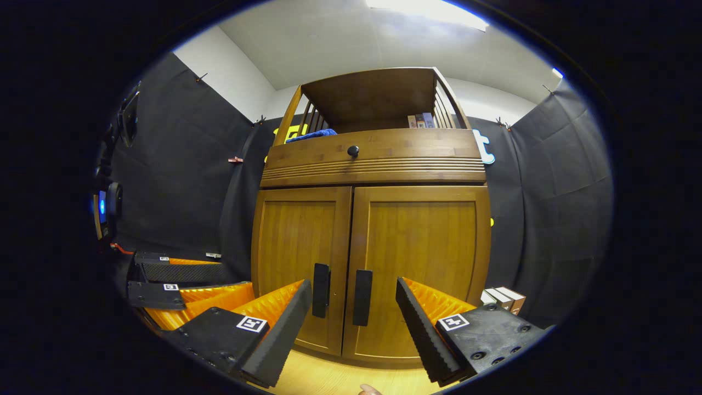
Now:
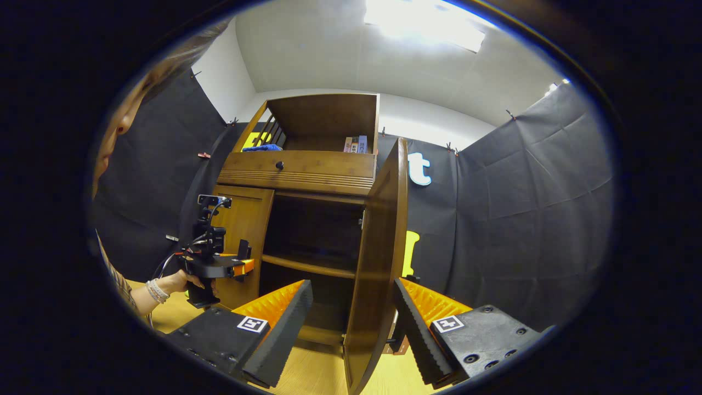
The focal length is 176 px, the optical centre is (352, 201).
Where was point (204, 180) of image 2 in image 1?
[241, 188]
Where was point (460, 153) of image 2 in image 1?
[512, 128]
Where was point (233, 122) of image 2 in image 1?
[260, 121]
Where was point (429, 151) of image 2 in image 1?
[483, 127]
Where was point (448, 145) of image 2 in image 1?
[499, 120]
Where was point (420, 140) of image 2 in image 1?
[472, 116]
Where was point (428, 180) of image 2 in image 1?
[491, 158]
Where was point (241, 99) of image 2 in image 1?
[261, 98]
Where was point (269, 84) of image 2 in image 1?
[287, 80]
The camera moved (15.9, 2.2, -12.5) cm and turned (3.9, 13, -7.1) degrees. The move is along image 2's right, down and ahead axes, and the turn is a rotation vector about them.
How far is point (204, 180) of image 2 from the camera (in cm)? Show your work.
In image 1: (241, 188)
Lens distortion: too large to triangulate
Estimated depth ≈ 95.8 cm
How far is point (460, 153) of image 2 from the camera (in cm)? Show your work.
In image 1: (512, 128)
Lens distortion: too large to triangulate
Estimated depth ≈ 111.7 cm
